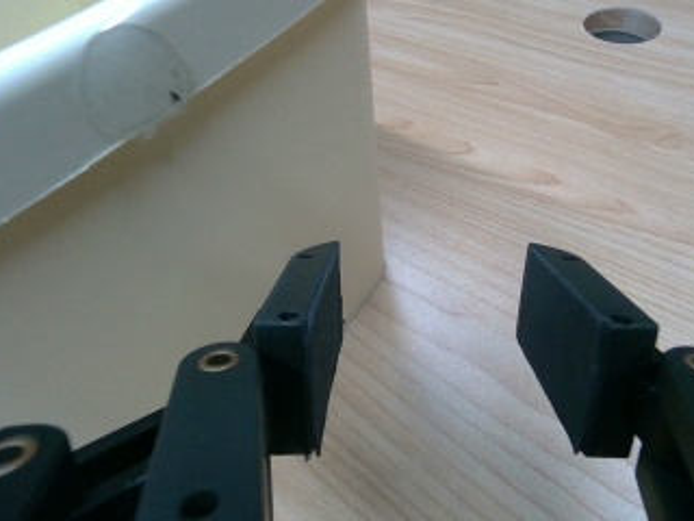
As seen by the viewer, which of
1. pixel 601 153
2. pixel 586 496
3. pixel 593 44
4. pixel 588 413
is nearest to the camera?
pixel 588 413

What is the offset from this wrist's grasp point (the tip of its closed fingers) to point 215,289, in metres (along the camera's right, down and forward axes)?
(-0.048, 0.000, 0.001)

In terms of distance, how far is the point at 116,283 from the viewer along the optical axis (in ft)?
0.32

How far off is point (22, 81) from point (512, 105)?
0.26 m

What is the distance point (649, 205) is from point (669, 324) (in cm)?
6.6

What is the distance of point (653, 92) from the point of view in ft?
0.86

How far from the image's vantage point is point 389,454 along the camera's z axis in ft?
0.55

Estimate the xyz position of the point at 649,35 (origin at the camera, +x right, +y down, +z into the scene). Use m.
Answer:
(0.211, -0.157, 0.309)

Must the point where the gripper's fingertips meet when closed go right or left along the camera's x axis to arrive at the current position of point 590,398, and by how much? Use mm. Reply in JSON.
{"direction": "right", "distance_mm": 21}

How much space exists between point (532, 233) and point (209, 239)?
15.9cm

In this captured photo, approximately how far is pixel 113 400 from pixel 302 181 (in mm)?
72

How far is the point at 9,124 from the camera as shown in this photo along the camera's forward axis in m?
0.07

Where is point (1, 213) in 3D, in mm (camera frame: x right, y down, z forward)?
(-52, -7, 75)

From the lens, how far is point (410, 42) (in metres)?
0.33

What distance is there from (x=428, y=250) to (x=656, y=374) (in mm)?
155

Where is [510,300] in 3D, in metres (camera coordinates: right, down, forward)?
(0.070, 0.017, 0.197)

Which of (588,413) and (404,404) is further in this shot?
(404,404)

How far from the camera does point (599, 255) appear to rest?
7.99 inches

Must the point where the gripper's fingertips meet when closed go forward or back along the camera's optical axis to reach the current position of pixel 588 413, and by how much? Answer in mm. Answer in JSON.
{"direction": "back", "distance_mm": 39}

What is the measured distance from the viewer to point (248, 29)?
97mm

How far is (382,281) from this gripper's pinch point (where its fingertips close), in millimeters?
102

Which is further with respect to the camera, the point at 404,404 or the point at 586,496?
the point at 404,404

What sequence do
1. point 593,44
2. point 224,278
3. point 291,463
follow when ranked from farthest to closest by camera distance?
point 593,44, point 291,463, point 224,278

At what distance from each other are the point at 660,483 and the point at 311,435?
52 millimetres

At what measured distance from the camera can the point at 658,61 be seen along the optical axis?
0.918 feet

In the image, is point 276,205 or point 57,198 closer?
point 57,198

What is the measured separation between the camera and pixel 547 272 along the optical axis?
0.285 feet
